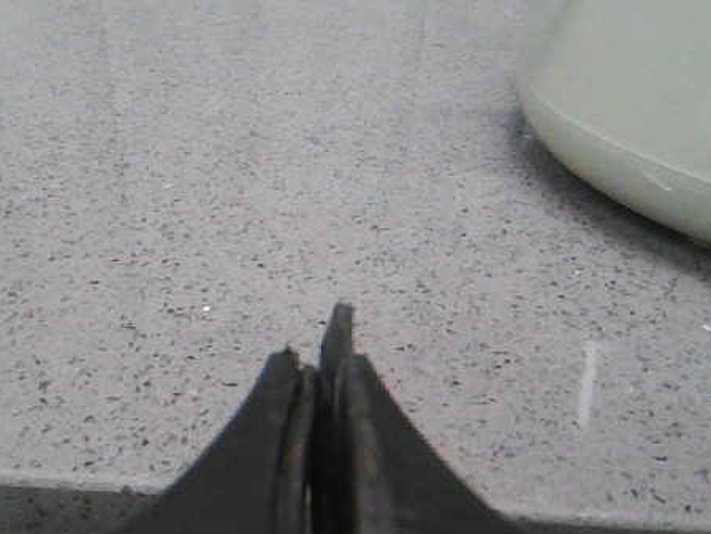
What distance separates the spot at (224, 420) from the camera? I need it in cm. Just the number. 20.2
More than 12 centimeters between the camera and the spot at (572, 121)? Yes.
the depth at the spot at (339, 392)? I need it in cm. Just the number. 11.4
